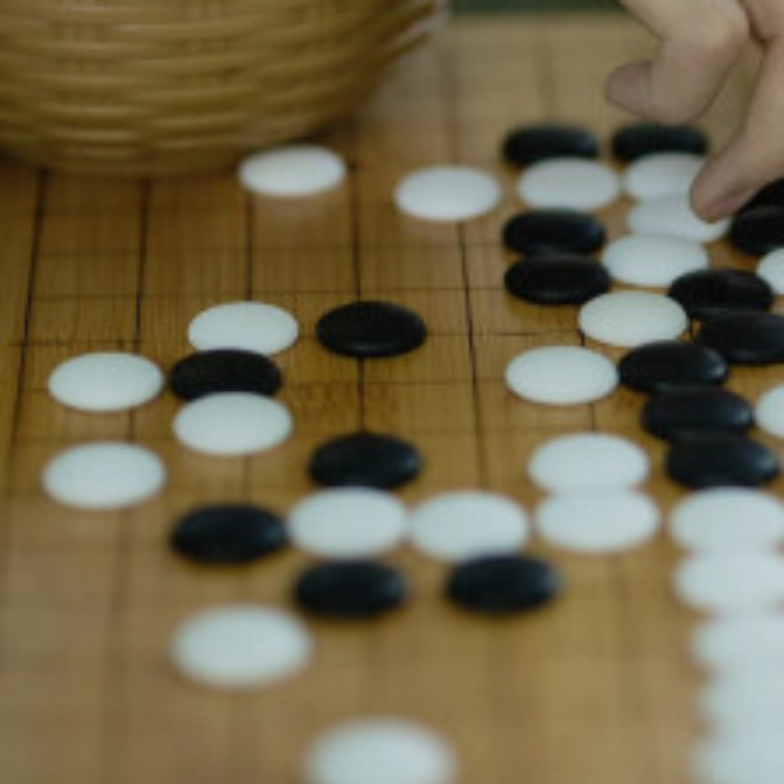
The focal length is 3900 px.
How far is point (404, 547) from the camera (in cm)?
60.9
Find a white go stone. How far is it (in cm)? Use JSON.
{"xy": [379, 764], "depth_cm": 55.7}
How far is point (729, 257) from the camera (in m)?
0.705
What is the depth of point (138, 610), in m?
0.593
